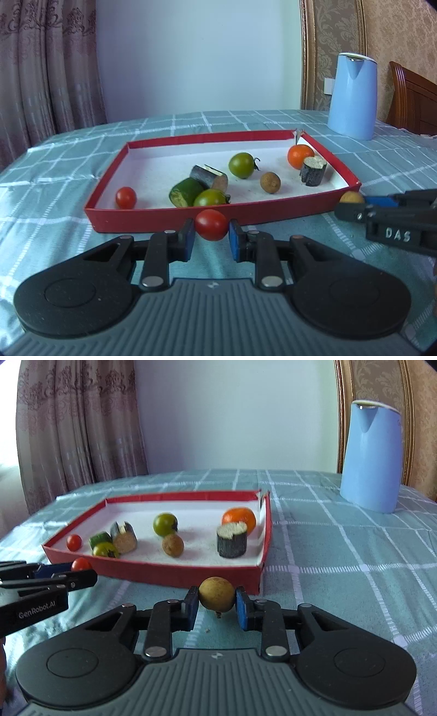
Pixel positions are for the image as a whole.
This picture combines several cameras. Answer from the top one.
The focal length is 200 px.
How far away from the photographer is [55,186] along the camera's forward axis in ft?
0.881

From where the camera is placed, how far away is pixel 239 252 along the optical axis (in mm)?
97

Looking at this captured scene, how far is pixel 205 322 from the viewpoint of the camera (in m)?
0.044

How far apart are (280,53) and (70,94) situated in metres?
1.216

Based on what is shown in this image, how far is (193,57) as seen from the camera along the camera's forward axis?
39.22 inches

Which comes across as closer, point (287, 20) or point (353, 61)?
point (353, 61)

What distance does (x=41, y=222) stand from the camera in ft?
0.635

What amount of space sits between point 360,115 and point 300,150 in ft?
1.024

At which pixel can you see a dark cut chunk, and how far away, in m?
(313,170), 0.244 m

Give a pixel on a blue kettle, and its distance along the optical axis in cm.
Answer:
(352,96), 41.2 cm

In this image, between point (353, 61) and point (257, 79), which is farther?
point (257, 79)

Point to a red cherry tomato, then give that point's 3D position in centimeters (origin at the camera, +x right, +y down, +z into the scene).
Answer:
(210, 224), at (-0.1, 3.4, 13.2)

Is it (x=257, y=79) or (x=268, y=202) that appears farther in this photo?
(x=257, y=79)

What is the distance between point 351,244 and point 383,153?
34.1 cm

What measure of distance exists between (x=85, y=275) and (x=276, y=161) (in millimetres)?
306

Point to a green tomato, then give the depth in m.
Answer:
(241, 164), 0.266 m

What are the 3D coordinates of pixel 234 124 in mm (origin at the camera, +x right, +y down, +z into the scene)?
(53, -125, 500)

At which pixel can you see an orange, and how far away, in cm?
(299, 156), 28.2 cm

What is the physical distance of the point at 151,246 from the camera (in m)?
0.084

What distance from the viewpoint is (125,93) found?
1.124 metres

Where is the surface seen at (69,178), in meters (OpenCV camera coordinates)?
(-0.251, 0.008, 0.292)

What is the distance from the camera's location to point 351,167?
0.300 meters

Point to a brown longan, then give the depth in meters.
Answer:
(270,182), 0.237 meters
